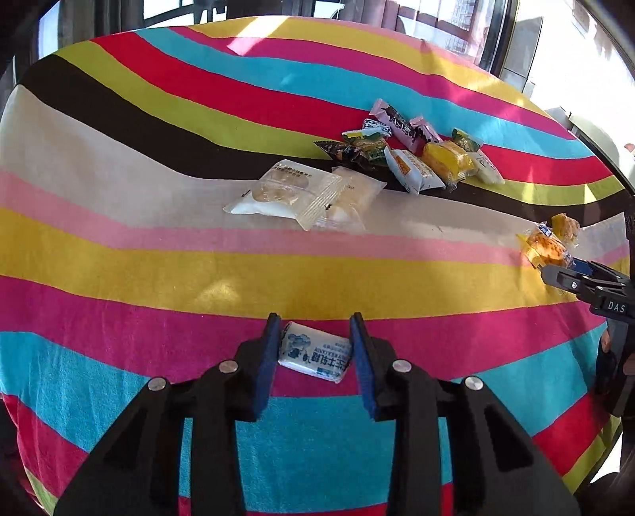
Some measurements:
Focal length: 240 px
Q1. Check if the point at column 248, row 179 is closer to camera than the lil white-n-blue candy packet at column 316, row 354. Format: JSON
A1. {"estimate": false}

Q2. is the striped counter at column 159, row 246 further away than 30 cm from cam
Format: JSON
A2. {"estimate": false}

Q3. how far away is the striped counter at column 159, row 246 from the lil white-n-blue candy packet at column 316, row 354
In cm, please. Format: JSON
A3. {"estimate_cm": 13.4}

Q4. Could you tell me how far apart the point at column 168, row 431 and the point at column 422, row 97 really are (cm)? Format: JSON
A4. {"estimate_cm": 43.0}

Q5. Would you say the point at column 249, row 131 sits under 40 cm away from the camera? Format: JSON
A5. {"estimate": true}

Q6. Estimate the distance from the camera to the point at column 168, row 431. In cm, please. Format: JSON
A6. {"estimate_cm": 4.7}

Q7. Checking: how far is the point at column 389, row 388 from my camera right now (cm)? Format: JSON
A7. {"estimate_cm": 6.9}

